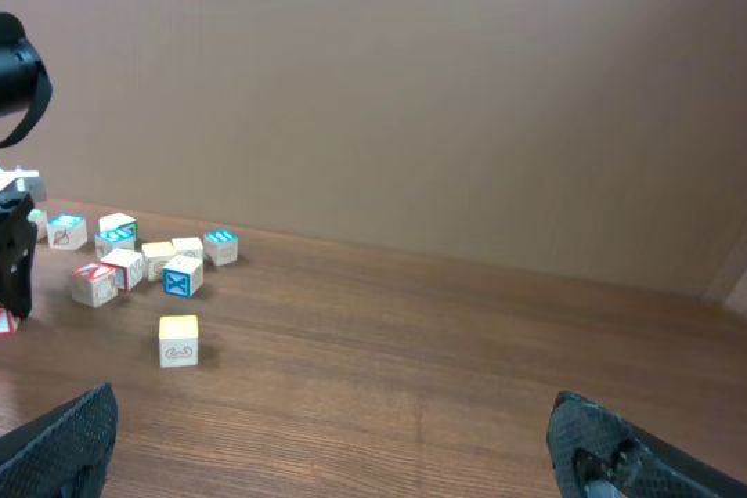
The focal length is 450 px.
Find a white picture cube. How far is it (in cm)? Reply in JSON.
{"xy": [123, 260], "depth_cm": 45.1}
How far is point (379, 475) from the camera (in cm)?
30.2
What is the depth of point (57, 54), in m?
0.563
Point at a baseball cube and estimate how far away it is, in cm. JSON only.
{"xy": [222, 241], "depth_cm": 52.4}
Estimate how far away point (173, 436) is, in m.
0.306
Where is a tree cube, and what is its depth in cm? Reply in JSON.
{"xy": [179, 327], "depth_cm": 36.7}
